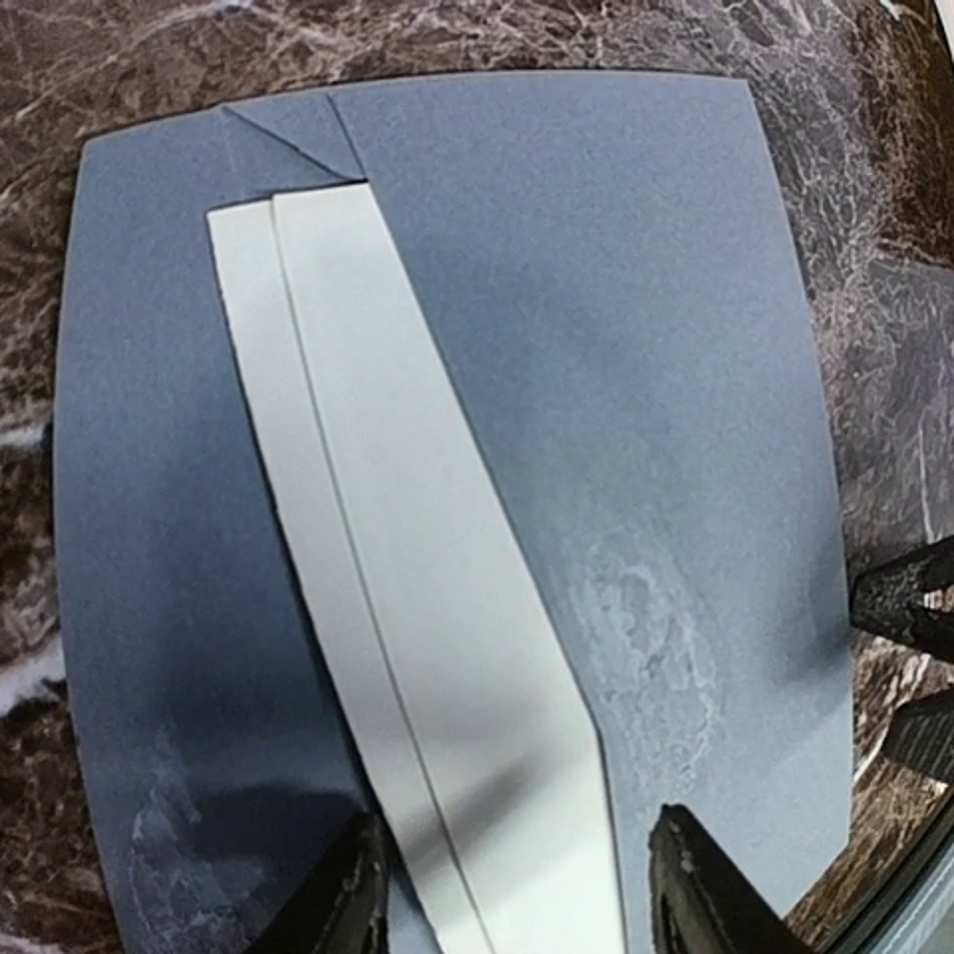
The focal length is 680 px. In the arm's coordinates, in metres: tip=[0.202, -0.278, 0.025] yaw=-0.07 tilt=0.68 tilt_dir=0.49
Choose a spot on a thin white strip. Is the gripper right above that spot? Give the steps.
Thin white strip: pixel (497, 716)
Where the gripper would land: (486, 813)
Gap right in the image ≈ 0.002 m
Gap up in the image ≈ 0.016 m
Image right, in the arm's axes = (cos(yaw), sin(yaw)) = (cos(-0.07), sin(-0.07)) = (0.998, -0.070)
Image up, in the arm's axes = (-sin(yaw), cos(yaw)) = (0.070, 0.998)
Move = gap right * image right + gap up * image up = 0.002 * (0.998, -0.070) + 0.016 * (0.070, 0.998) = (0.003, 0.016) m
Target = tip + move = (0.202, -0.278) + (0.003, 0.016) = (0.205, -0.262) m
Distance to move = sqrt(0.003^2 + 0.016^2) = 0.016 m
Lined up (within 0.02 m)? 0.016 < 0.02, so yes
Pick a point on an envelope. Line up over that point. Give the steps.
Envelope: pixel (587, 223)
Where the gripper would land: (486, 813)
Gap right in the image ≈ 0.022 m
Gap up in the image ≈ 0.095 m
Image right, in the arm's axes = (cos(yaw), sin(yaw)) = (cos(-0.07), sin(-0.07)) = (0.998, -0.070)
Image up, in the arm's axes = (-sin(yaw), cos(yaw)) = (0.070, 0.998)
Move = gap right * image right + gap up * image up = 0.022 * (0.998, -0.070) + 0.095 * (0.070, 0.998) = (0.029, 0.093) m
Target = tip + move = (0.202, -0.278) + (0.029, 0.093) = (0.231, -0.185) m
Distance to move = sqrt(0.029^2 + 0.093^2) = 0.097 m
Already lined up (within 0.02 m)? 0.097 >= 0.02, so no
